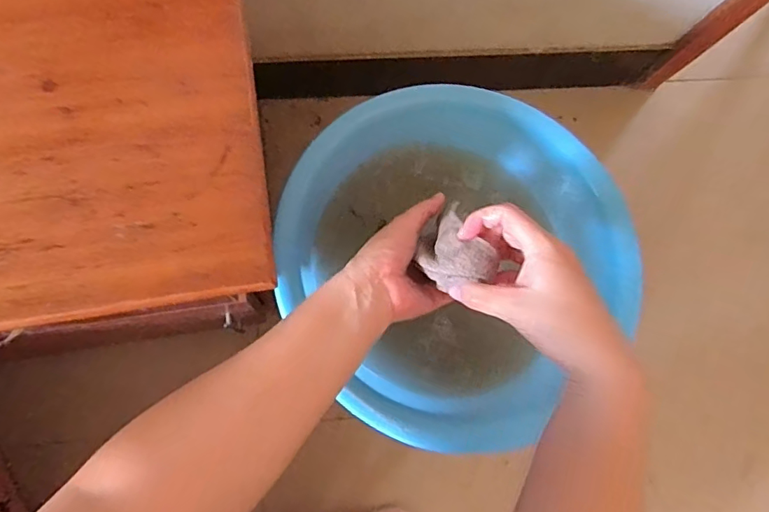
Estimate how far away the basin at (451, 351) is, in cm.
52.0
